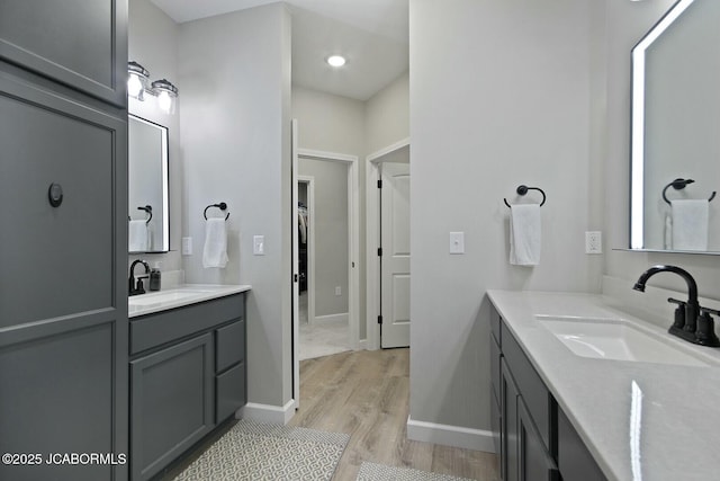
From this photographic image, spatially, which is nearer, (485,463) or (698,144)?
(698,144)

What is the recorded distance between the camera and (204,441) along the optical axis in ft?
6.47

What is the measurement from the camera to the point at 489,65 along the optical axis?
1.94 m

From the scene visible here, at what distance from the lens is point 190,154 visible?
7.86ft

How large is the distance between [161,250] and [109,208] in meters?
1.10

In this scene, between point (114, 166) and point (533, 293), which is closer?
point (114, 166)

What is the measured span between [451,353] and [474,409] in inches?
13.2

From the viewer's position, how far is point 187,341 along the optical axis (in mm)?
1747

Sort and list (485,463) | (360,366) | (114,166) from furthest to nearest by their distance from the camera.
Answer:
(360,366), (485,463), (114,166)

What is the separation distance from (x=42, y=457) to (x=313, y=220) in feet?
12.2

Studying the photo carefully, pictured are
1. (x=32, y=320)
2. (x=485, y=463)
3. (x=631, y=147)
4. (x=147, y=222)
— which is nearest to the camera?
(x=32, y=320)

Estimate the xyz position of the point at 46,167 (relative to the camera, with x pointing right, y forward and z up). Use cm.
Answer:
(-98, 106, 23)

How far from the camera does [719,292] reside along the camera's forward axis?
1035mm

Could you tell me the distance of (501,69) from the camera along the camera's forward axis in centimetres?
193

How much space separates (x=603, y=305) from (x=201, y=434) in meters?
2.12

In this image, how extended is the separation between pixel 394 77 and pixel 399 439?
3.04m

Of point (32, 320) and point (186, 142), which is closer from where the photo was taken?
point (32, 320)

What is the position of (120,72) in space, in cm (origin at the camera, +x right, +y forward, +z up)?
(-92, 130, 64)

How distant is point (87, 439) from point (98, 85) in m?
1.25

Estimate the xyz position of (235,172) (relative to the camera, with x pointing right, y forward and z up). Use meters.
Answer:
(-0.85, 2.32, 0.46)

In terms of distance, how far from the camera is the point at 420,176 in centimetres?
203

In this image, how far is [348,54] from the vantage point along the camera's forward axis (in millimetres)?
2902

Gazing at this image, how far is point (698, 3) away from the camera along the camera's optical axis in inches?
44.1
